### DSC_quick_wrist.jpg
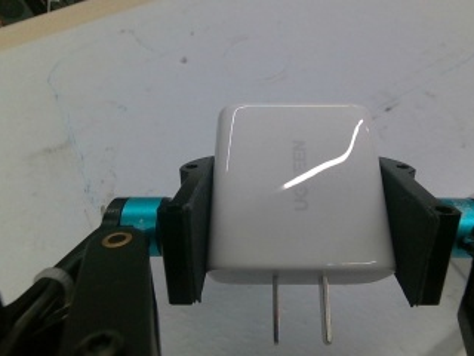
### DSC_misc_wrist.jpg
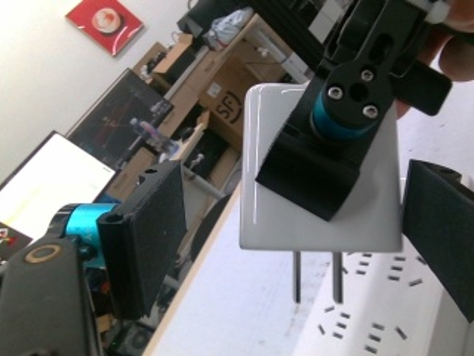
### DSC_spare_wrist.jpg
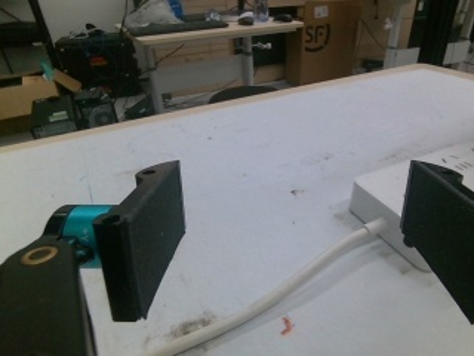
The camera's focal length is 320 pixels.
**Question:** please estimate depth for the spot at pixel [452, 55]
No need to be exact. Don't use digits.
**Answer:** Two thousand three hundred twenty-six millimetres.

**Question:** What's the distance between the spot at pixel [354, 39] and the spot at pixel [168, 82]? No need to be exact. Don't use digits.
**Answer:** One thousand seven hundred forty-four millimetres.

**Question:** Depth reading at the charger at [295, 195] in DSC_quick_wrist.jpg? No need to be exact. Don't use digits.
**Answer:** Ninety-three millimetres.

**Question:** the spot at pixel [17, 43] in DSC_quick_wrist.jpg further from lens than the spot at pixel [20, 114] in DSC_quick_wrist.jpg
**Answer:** Yes.

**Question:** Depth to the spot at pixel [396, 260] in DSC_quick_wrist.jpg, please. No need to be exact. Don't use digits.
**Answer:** Eighty-three millimetres.

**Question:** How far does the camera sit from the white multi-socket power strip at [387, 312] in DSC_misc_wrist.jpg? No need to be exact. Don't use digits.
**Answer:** One hundred seventy-four millimetres.

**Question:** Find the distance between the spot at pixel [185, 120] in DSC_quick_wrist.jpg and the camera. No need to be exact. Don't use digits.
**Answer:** Two hundred twelve millimetres.

